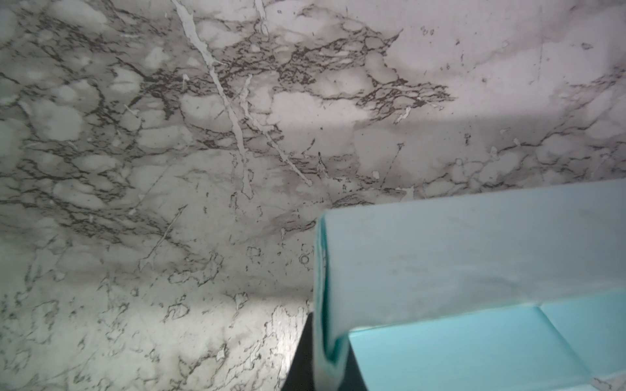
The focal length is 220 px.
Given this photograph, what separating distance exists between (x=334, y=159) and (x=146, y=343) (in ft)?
0.52

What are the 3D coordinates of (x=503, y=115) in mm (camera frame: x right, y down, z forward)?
(129, -57, 156)

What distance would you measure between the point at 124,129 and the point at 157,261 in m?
0.08

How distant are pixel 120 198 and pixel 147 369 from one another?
0.328 feet

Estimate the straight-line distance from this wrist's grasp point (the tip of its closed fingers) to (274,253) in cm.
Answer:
5.9

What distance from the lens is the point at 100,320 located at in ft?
0.44

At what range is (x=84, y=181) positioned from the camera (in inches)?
5.36

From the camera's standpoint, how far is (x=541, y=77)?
15.9 centimetres

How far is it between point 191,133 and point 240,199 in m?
0.05

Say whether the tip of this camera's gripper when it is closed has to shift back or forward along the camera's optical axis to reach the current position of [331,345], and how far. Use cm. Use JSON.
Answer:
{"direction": "back", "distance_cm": 2.2}

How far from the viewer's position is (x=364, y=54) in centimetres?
15.1

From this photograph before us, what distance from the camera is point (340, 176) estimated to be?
14.6cm

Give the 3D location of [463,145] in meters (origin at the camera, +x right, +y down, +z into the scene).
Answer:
(0.098, -0.036, 0.153)

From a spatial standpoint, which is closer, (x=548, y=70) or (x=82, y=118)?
(x=82, y=118)

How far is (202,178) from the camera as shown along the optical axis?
14.1cm

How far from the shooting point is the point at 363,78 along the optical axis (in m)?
0.15

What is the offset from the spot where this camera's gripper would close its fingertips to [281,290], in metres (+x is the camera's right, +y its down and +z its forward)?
(-0.025, 0.003, 0.046)

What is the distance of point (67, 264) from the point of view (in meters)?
0.13

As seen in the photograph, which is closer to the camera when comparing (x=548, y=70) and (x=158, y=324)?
(x=158, y=324)

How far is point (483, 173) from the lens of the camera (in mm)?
153

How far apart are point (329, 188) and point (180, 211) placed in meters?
0.10

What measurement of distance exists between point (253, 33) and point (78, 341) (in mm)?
211

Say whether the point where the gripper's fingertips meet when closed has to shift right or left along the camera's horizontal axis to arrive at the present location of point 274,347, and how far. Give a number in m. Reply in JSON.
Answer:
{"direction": "left", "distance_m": 0.030}

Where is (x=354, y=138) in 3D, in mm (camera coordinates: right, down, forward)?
(22, -39, 148)
